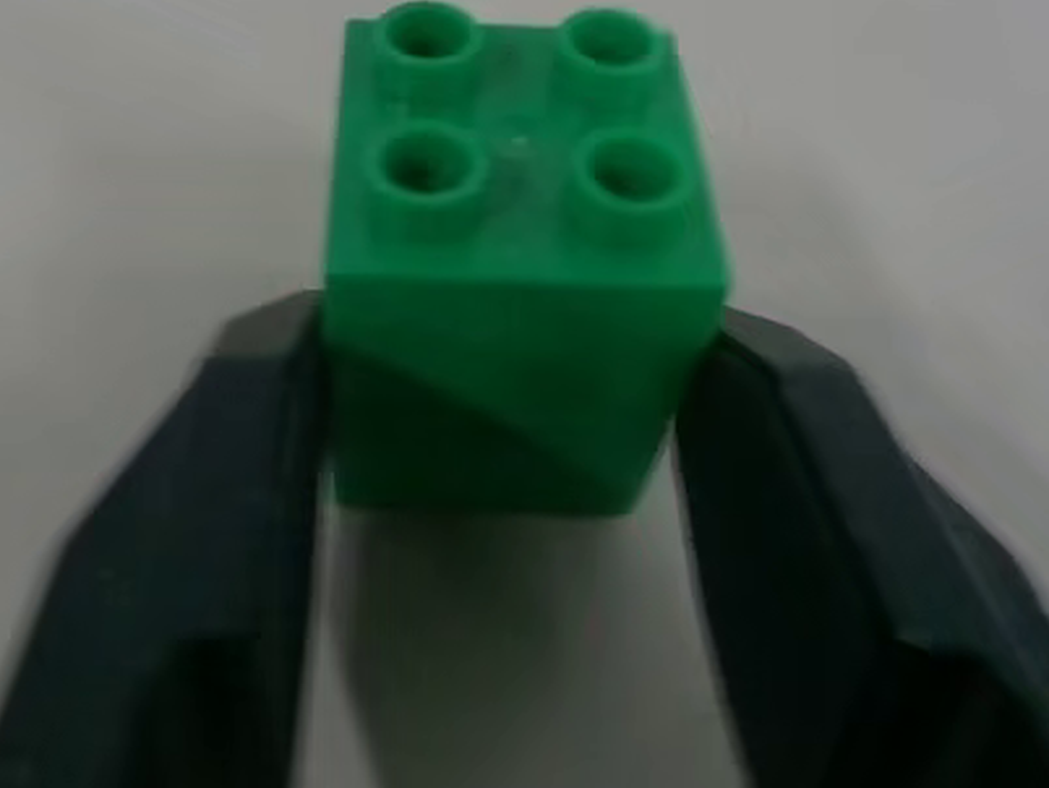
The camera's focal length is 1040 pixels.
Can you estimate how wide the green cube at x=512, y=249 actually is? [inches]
1.2 inches
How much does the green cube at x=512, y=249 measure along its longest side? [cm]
4.6 centimeters
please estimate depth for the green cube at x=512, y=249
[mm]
83 millimeters
